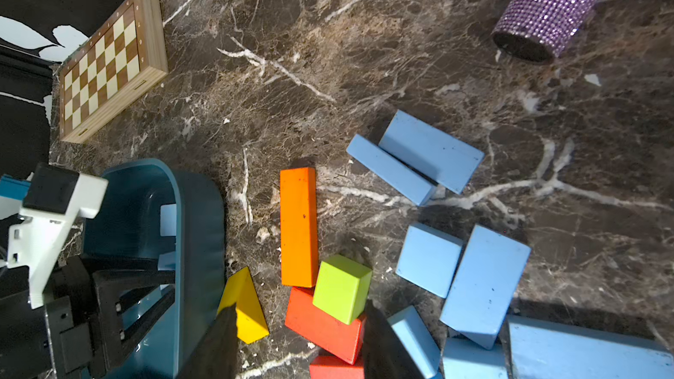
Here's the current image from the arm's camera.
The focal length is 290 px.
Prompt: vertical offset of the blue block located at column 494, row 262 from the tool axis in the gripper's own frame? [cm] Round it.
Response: Down: 4 cm

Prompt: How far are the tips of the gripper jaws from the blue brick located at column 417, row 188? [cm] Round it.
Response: 12 cm

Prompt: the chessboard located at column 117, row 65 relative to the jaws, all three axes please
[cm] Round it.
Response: Left: 25 cm / up: 1 cm / forward: 34 cm

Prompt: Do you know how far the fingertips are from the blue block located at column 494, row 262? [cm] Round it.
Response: 14 cm

